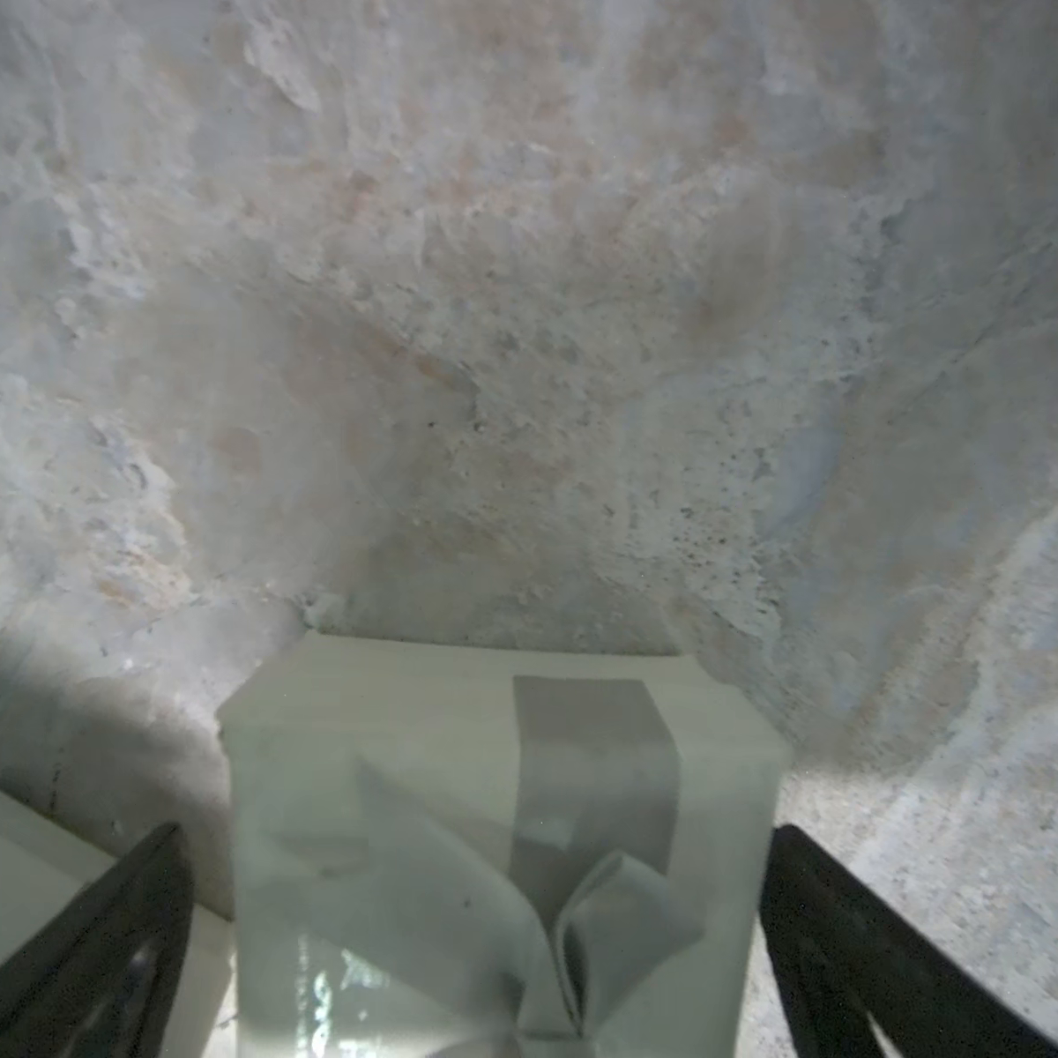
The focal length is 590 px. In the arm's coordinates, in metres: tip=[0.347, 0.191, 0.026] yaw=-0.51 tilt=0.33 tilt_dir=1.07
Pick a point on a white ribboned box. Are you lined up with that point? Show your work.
White ribboned box: pixel (502, 821)
Where the gripper would land: (471, 861)
Error right in the picture ≈ 0.003 m
Error up in the picture ≈ 0.020 m
Picture right, in the arm's axes = (cos(yaw), sin(yaw)) = (cos(-0.51), sin(-0.51)) = (0.873, -0.488)
Picture up, in the arm's axes = (-sin(yaw), cos(yaw)) = (0.488, 0.873)
Move = error right × picture right + error up × picture up = 0.003 × (0.873, -0.488) + 0.020 × (0.488, 0.873) = (0.012, 0.016) m
Goal = tip + move = (0.347, 0.191) + (0.012, 0.016) = (0.359, 0.207) m
Distance to move = √(0.012² + 0.016²) = 0.02000 m
Lined up (within 0.02 m)? 0.02000 ≥ 0.02, so no
